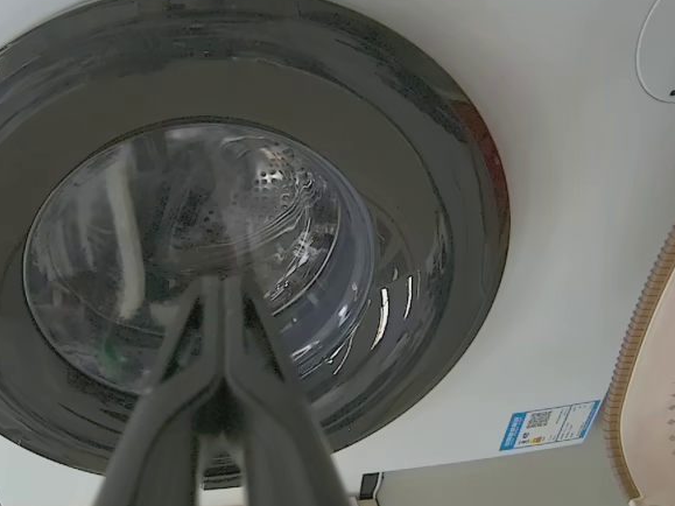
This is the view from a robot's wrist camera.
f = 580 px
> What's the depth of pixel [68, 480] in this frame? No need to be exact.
625mm
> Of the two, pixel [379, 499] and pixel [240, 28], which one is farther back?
pixel [379, 499]
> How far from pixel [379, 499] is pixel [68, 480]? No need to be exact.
1288mm
